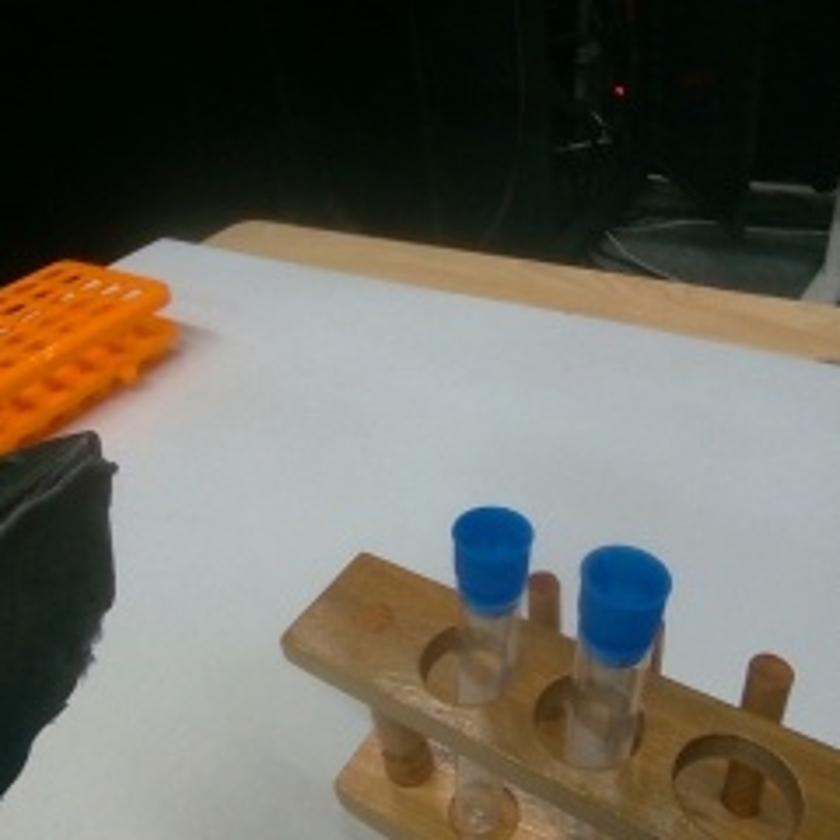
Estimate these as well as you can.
Longest visible extent of the blue cap at (491,533)? Measure in cm.
Answer:
~2.1 centimeters
Checking: how far is the blue cap at (491,533) from the wooden peg rack at (369,638)? Measure in cm.
Answer:
~5.0 centimeters
distance camera the blue cap at (491,533)
Measure in cm.
Answer:
~15.3 centimeters
Tell me the width of the blue cap at (491,533) in the real world. Measure in cm.
Answer:
~1.4 centimeters
